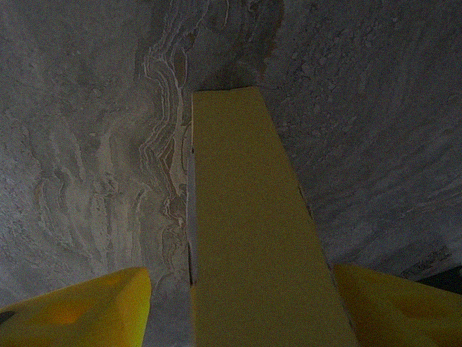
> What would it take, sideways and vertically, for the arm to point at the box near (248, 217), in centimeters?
0.3 centimetres right, then 2.9 centimetres up
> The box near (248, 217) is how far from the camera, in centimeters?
7.5 centimetres
